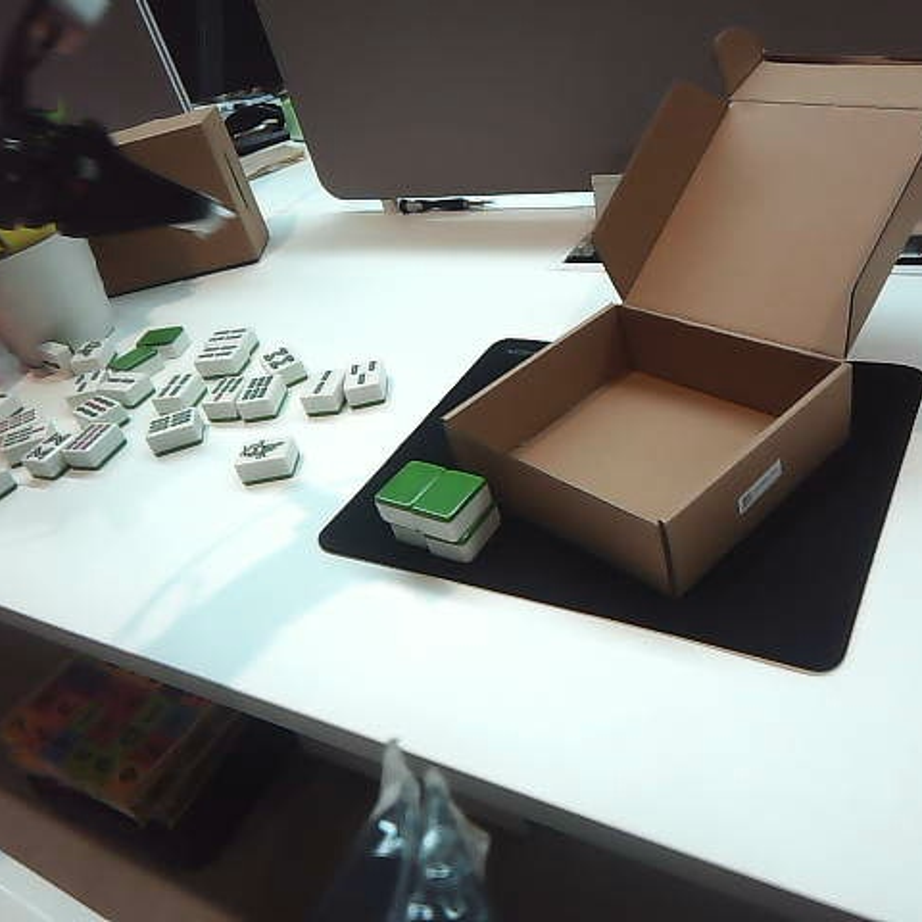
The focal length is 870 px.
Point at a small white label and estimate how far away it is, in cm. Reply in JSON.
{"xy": [771, 475], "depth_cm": 52.8}
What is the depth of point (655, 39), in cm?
85.2
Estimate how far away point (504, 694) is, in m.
0.49
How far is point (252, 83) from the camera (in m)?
1.48
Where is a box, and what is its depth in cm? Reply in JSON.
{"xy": [648, 436], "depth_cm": 63.8}
